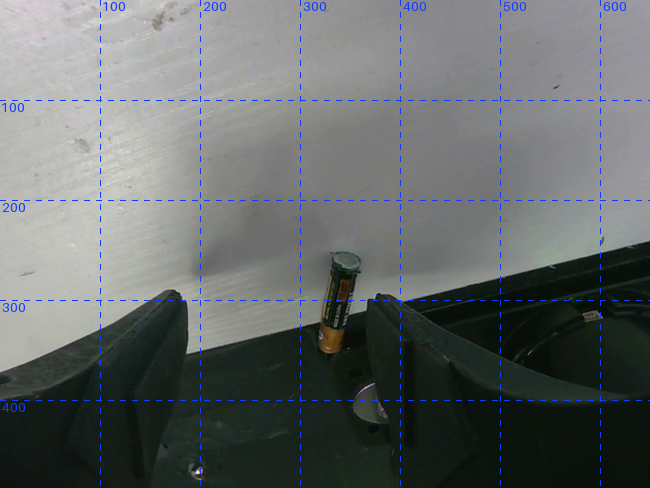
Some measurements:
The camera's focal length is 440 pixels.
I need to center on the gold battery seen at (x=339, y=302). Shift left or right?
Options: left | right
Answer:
right
